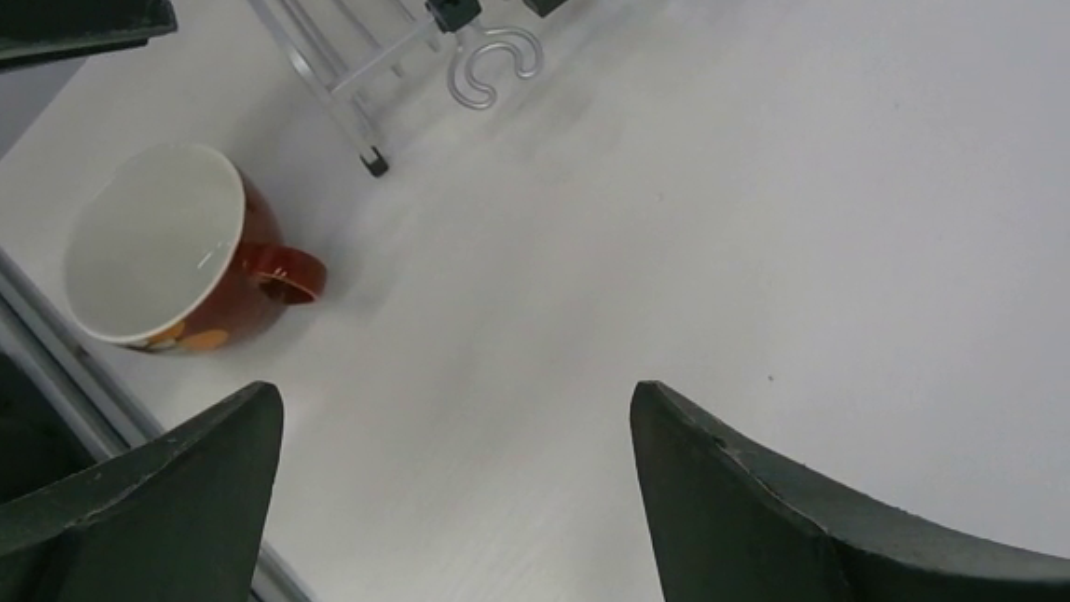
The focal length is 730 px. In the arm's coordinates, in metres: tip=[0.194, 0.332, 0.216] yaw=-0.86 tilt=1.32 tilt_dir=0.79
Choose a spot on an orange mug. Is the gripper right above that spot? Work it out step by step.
Orange mug: pixel (178, 258)
Where the gripper would land: (608, 525)
Error right in the picture ≈ -0.230 m
Error up in the picture ≈ 0.154 m
Picture right, in the arm's axes = (cos(yaw), sin(yaw)) = (cos(-0.86), sin(-0.86)) = (0.652, -0.758)
Picture up, in the arm's axes = (-sin(yaw), cos(yaw)) = (0.758, 0.652)
Move = error right * picture right + error up * picture up = -0.230 * (0.652, -0.758) + 0.154 * (0.758, 0.652) = (-0.033, 0.275) m
New position = tip + move = (0.194, 0.332) + (-0.033, 0.275) = (0.161, 0.607) m
Length of the move = sqrt((-0.033)^2 + 0.275^2) = 0.277 m
Lined up (within 0.02 m)? 0.277 >= 0.02, so no
